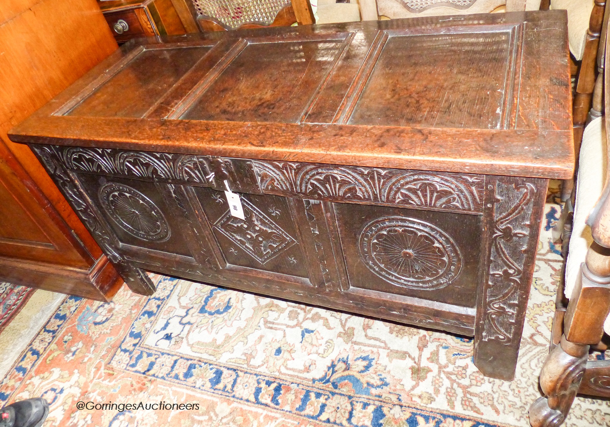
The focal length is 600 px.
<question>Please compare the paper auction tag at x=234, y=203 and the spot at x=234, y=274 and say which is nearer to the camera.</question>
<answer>the paper auction tag at x=234, y=203</answer>
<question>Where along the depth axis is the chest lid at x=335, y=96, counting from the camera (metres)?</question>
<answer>1.282 m</answer>
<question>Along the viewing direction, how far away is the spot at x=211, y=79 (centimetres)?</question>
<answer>146.5 cm</answer>
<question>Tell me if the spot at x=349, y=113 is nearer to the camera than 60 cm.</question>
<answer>no</answer>
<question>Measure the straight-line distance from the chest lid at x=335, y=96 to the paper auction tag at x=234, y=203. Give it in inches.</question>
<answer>13.1 in</answer>
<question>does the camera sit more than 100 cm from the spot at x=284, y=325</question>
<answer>yes</answer>
